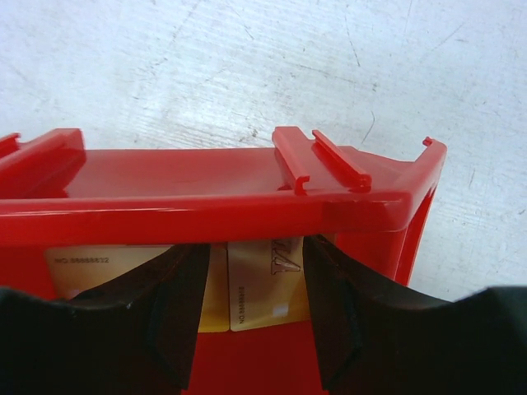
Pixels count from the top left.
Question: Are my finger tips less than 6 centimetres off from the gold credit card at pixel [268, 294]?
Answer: yep

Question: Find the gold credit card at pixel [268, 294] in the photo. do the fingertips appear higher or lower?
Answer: higher

